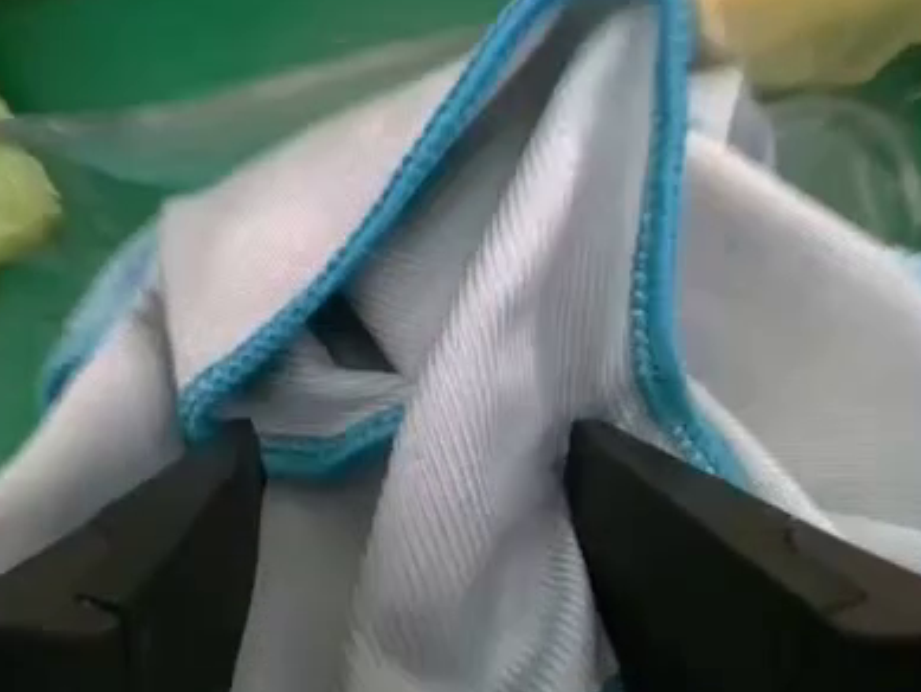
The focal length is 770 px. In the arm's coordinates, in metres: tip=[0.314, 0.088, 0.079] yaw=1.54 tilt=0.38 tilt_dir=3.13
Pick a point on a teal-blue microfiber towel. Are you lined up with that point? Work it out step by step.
Teal-blue microfiber towel: at (465, 385)
Spot straight below the gripper: (424, 471)
Gap right in the image ≈ 0.004 m
Gap up in the image ≈ 0.013 m
Image right, in the arm's axes = (cos(yaw), sin(yaw)) = (cos(1.54), sin(1.54)) = (0.031, 1.000)
Image up, in the arm's axes = (-sin(yaw), cos(yaw)) = (-1.000, 0.031)
Move = gap right · image right + gap up · image up = 0.004 · (0.031, 1.000) + 0.013 · (-1.000, 0.031) = (-0.013, 0.004) m
Target = tip + move = (0.314, 0.088) + (-0.013, 0.004) = (0.301, 0.092) m
Length of the move = √((-0.013)² + 0.004²) = 0.014 m
Lined up (within 0.02 m)? 0.014 < 0.02, so yes
